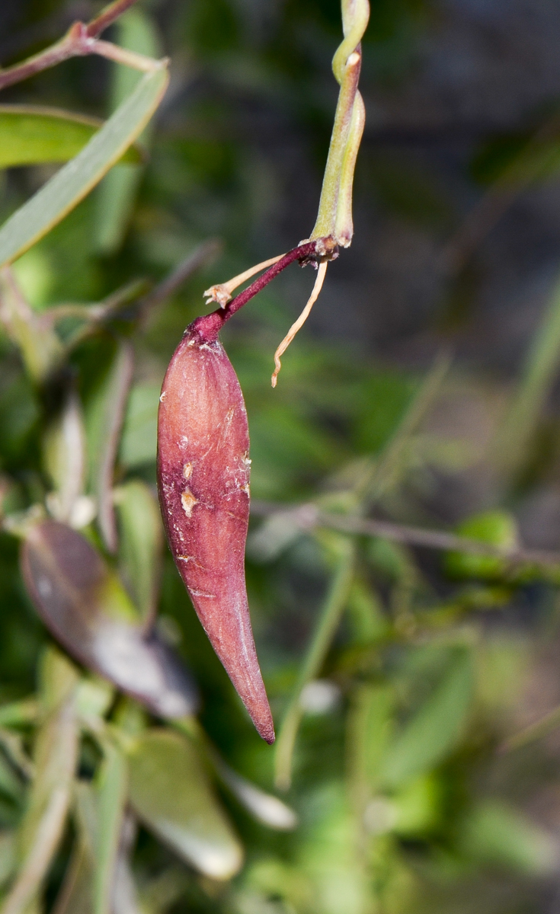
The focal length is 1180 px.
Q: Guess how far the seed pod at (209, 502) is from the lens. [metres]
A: 0.14 m
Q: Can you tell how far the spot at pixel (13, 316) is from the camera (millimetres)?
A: 177 mm
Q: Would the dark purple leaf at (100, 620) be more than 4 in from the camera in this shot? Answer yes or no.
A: yes
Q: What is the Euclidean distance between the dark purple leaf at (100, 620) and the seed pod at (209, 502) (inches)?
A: 2 in
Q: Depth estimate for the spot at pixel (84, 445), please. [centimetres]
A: 19 cm
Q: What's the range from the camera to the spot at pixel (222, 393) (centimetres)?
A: 14 cm
